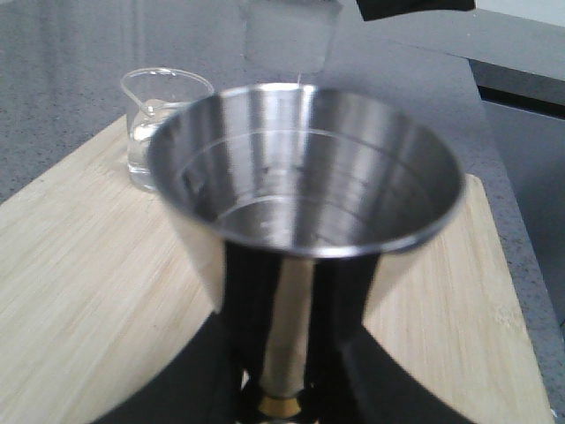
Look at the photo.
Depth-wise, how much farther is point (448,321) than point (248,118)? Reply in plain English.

Point (448,321) is farther by 11.5 centimetres.

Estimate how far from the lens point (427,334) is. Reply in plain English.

The depth is 20.6 centimetres.

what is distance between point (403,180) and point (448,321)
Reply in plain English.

Around 14.6 centimetres.

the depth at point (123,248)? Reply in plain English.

Its depth is about 21.8 centimetres.

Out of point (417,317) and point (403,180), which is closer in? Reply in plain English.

That's point (403,180).

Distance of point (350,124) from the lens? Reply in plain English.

The camera is 10.1 centimetres from point (350,124).

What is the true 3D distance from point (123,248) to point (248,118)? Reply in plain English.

14.5 centimetres

